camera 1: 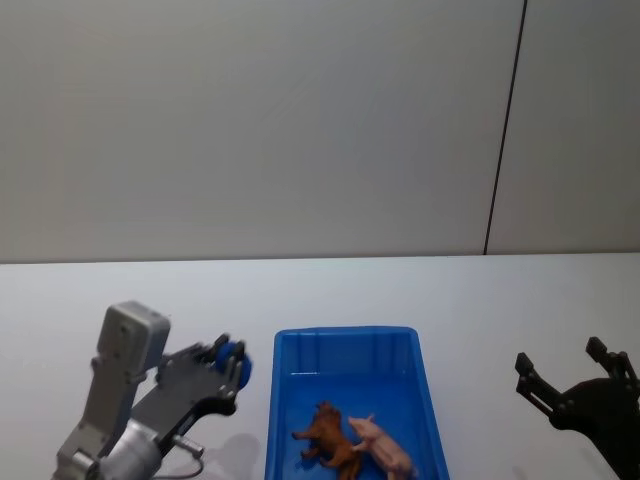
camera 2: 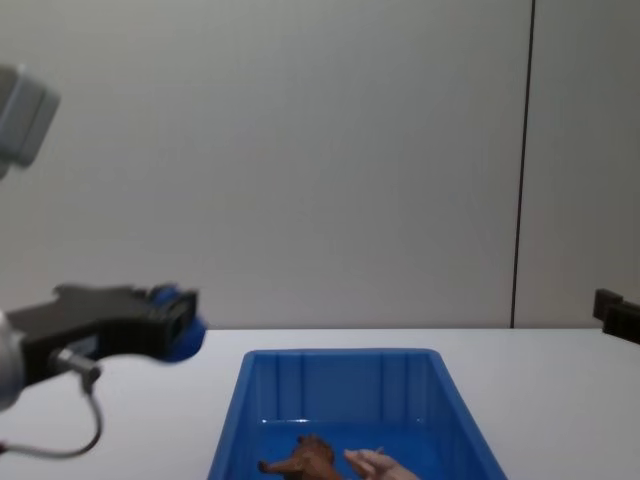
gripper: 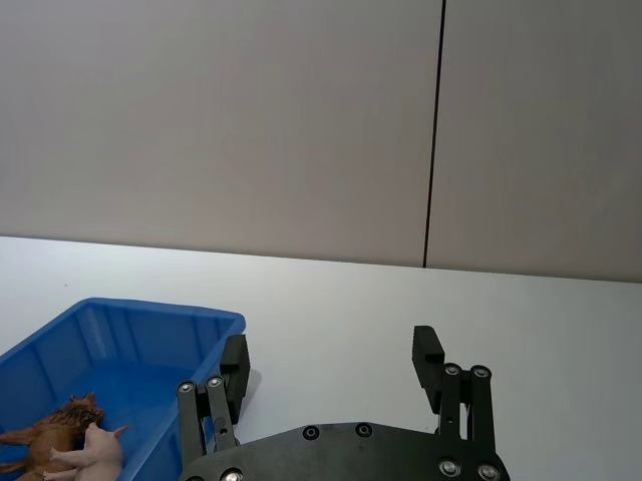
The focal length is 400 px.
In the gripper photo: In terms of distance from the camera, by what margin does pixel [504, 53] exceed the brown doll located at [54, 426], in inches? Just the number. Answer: 6.3
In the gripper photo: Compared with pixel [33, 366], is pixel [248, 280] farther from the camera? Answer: Yes
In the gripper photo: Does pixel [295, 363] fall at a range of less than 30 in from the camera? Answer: Yes
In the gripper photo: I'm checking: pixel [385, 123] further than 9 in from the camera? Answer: Yes
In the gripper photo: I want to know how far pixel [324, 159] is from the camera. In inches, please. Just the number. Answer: 22.1
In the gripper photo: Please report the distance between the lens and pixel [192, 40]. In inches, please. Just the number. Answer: 21.2
